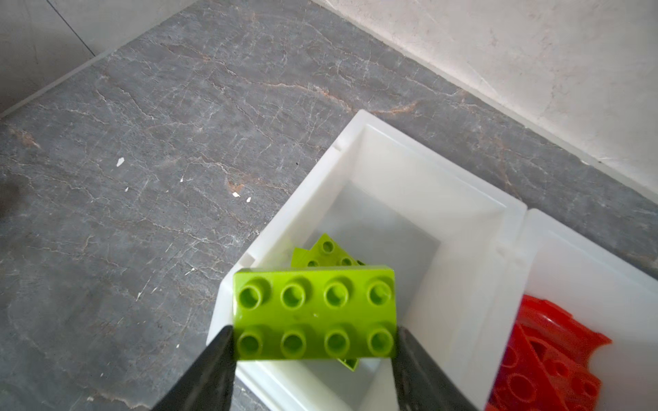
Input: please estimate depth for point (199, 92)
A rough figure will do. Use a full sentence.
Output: The camera depth at point (199, 92) is 27 cm.
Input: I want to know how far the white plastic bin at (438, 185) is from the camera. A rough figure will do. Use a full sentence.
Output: The camera depth at the white plastic bin at (438, 185) is 16 cm.
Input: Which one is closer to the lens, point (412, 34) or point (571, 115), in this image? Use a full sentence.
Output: Between point (412, 34) and point (571, 115), the one closer to the camera is point (571, 115).
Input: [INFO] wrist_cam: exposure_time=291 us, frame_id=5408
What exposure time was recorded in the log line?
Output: The recorded exposure time was 291 us.
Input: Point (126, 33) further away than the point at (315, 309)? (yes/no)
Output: yes
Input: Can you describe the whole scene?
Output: Seen from above, two dark gripper fingers hold a lime-green toy brick over a white bin that has more green pieces inside. Another white bin to the right holds red plastic pieces. Both sit on a gray marble-patterned surface with a few small white specks, next to pale walls or panels.
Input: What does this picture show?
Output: A gripper holds a bright green toy brick above a white plastic bin, with a second white bin of red pieces beside it on a gray, veined floor.
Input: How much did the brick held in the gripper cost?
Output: The photo can't show what the brick cost, so I can't tell.
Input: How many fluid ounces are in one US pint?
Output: 16 US fluid ounces
